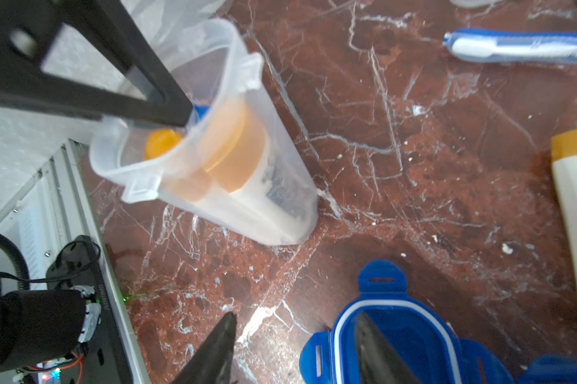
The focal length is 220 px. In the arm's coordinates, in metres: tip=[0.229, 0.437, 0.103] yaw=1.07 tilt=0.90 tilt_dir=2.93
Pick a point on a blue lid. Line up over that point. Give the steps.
Blue lid: pixel (410, 338)
Going straight down, the gripper lands at: (333, 308)
Offset right in the image ≈ 0.053 m
Offset up in the image ≈ -0.016 m
Image right, in the arm's axes = (cos(yaw), sin(yaw)) = (cos(1.07), sin(1.07)) = (0.480, 0.877)
Image up, in the arm's axes = (-sin(yaw), cos(yaw)) = (-0.877, 0.480)
Move = offset right × image right + offset up × image up = 0.053 × (0.480, 0.877) + (-0.016) × (-0.877, 0.480) = (0.039, 0.039) m
Goal = tip + move = (0.229, 0.437) + (0.039, 0.039) = (0.268, 0.476) m
Distance to move = √(0.039² + 0.039²) = 0.055 m
Lined up before moving (within 0.02 m)? 0.055 ≥ 0.02, so no
